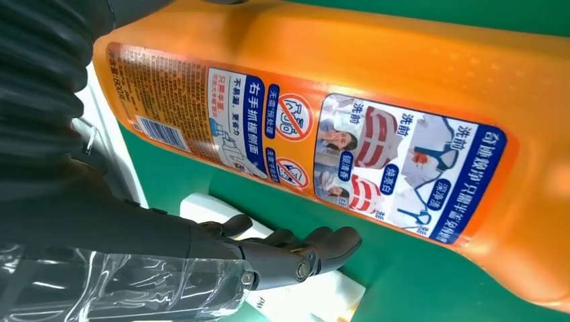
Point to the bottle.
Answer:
(403, 80)

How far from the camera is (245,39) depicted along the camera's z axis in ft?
0.371

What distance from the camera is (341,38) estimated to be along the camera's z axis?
101mm

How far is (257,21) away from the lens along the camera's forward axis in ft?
0.364

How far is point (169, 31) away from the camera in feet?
0.403
